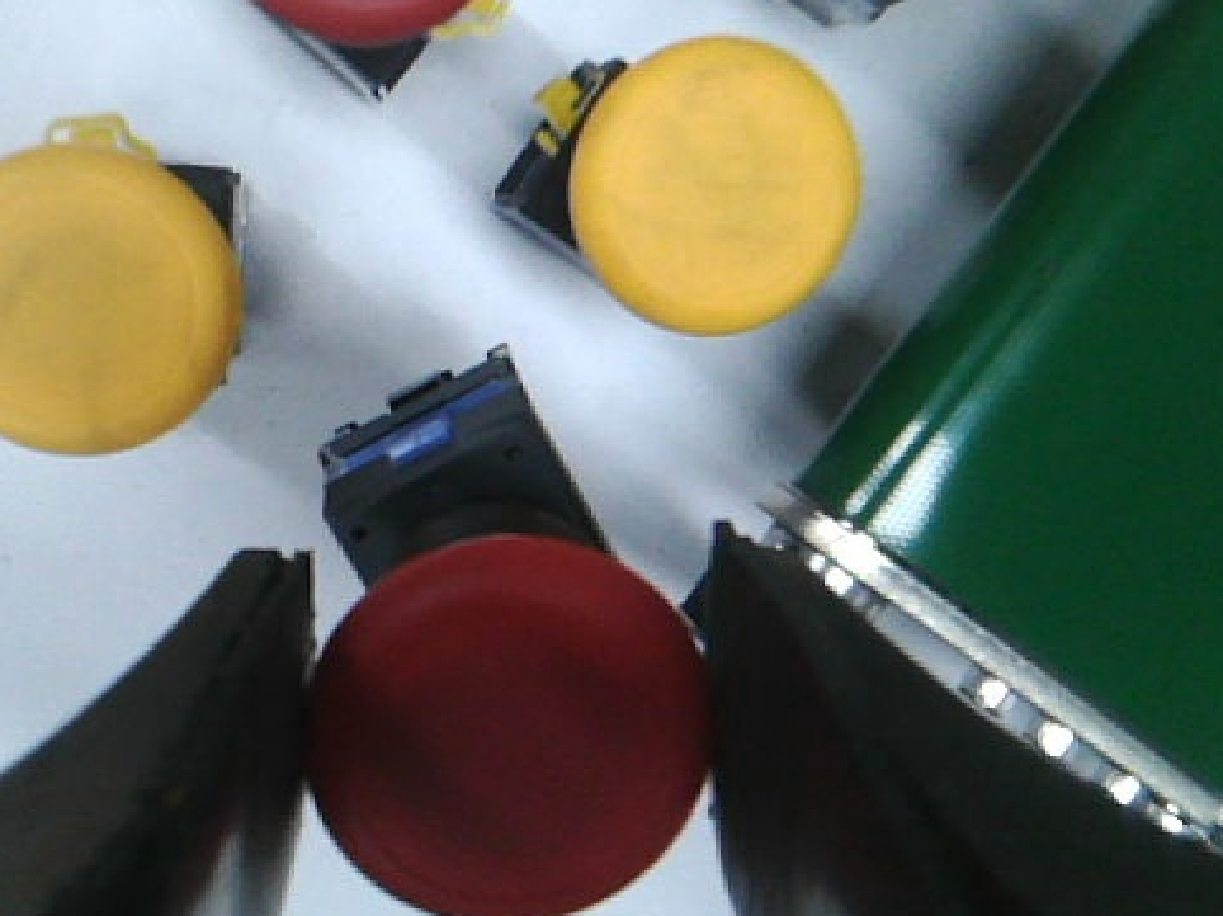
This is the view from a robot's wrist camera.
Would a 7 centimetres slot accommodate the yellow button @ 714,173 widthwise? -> yes
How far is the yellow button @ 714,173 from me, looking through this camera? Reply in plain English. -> Approximately 16.0 centimetres.
